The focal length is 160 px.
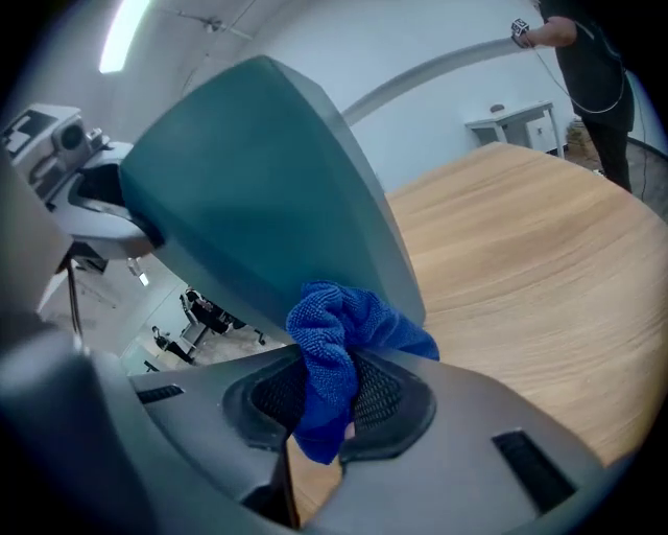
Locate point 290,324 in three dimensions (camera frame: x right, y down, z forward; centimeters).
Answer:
(-2.2, 3.2, 8.0)

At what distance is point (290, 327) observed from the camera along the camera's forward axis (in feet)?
0.263

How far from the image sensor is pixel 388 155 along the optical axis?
1557 millimetres

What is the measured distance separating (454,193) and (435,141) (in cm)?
171.4

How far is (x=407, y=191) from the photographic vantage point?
1.909 ft

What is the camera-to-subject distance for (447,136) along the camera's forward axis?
1.217 metres

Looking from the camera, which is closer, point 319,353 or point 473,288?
point 319,353

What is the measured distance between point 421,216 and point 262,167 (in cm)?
42.8

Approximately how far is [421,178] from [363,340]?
0.769m

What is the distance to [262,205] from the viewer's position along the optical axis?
0.233 ft

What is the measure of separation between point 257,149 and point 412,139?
209.7 centimetres

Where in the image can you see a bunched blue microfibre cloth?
(336, 329)

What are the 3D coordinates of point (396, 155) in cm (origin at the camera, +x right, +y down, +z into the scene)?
(74.6, -126.9, 153.4)

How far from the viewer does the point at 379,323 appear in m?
0.099

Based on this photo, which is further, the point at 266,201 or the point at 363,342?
the point at 363,342

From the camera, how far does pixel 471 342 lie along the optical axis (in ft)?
0.454

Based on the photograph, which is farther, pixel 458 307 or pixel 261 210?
pixel 458 307

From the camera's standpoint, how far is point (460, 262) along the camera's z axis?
21.3 centimetres
